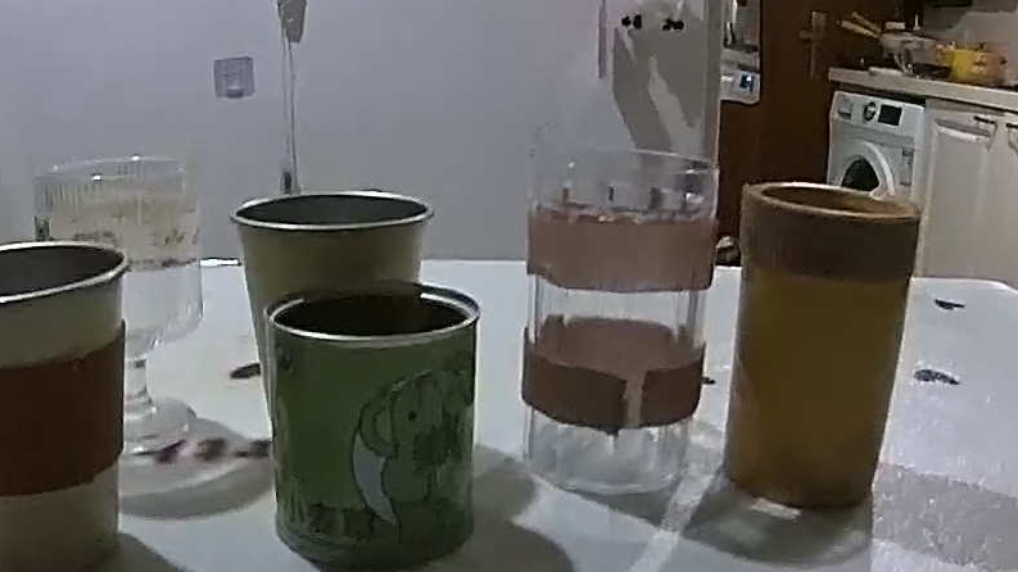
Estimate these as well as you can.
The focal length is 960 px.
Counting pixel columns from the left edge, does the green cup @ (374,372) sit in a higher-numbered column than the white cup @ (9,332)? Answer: Yes.
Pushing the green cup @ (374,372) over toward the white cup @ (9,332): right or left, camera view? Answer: Left.
